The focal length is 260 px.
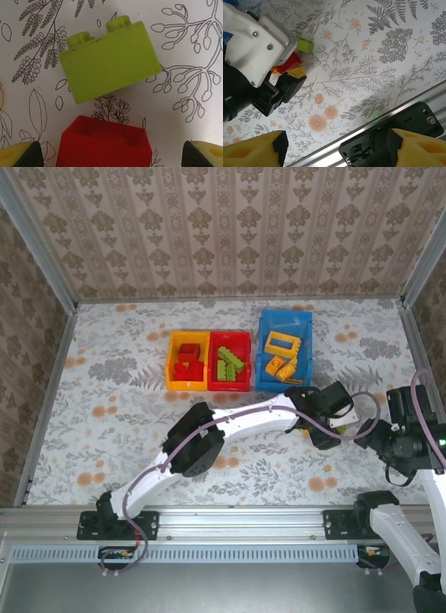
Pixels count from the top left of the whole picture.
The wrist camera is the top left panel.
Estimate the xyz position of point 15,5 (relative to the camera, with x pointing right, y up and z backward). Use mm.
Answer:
(-46, 38, -119)

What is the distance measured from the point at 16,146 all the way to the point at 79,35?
1.72 inches

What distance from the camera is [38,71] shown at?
0.121 m

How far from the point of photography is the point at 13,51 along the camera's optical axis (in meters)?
0.121

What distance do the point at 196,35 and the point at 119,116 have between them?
0.051 meters

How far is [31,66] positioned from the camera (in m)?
0.121

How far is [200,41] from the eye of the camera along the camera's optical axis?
0.116 metres

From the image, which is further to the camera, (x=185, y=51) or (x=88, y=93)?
(x=185, y=51)

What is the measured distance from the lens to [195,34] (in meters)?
0.116

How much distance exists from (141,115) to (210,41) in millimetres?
46

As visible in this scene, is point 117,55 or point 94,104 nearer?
point 117,55

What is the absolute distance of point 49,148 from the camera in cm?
12.3

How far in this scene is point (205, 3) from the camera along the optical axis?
115 millimetres

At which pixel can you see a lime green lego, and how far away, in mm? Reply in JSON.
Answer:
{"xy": [106, 61], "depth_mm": 87}

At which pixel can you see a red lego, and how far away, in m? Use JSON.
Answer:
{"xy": [100, 161], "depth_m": 0.091}

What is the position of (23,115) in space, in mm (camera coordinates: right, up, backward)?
(-42, -15, -123)

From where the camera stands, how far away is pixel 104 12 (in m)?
0.117

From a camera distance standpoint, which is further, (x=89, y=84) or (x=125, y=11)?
(x=125, y=11)

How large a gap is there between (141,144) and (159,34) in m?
0.050
